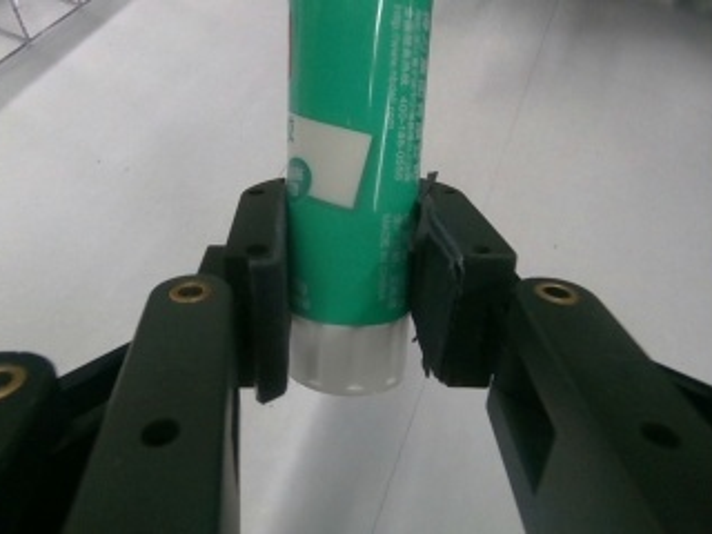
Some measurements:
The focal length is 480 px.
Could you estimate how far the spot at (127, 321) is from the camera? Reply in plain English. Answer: The z-distance from the camera to the spot at (127, 321) is 0.173 m.
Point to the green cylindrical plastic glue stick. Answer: (357, 167)
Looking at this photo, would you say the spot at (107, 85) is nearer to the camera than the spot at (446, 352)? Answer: no
